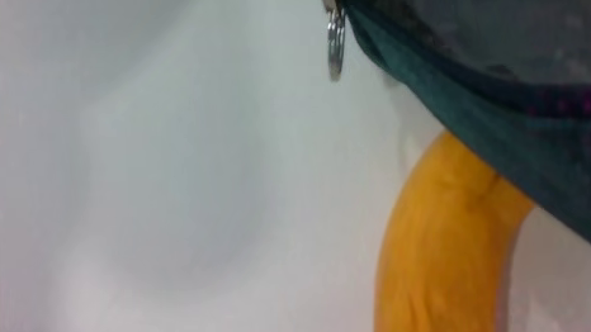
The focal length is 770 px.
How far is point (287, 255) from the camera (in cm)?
26.6
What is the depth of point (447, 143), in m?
0.259
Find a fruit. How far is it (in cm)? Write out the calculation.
Location: (443, 297)
Opposite edges: (379, 264), (501, 288)
Span in pixels = sqrt((501 - 379)**2 + (288 - 264)**2) = 124 px
Actual span ~ 3.9 cm
Distance from the camera = focal length * actual span / span in pixels = 770 * 3.9 / 124 = 24.2 cm
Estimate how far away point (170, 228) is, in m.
0.273
